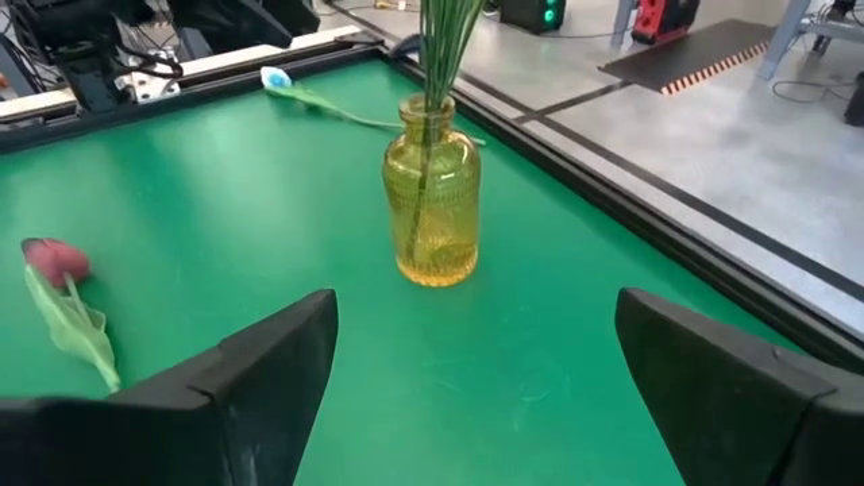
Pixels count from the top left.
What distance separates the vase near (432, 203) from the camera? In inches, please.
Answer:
About 10.4 inches.
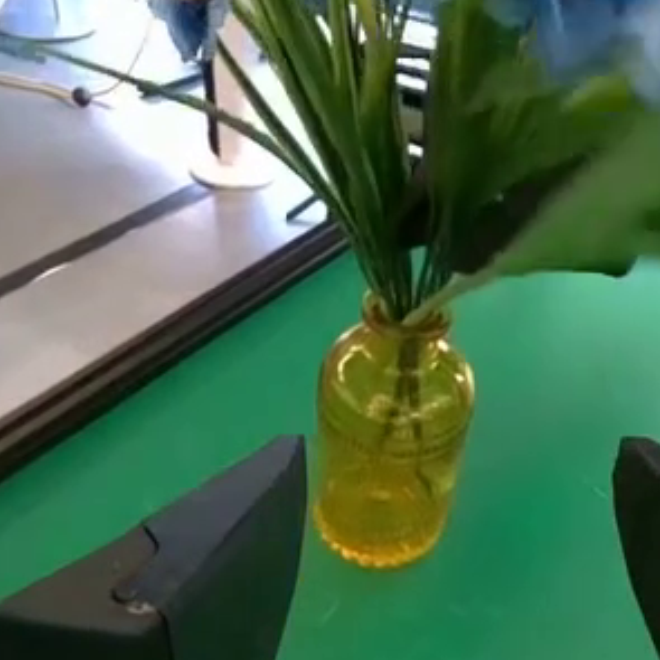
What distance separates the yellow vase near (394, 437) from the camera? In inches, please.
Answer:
About 10.9 inches.
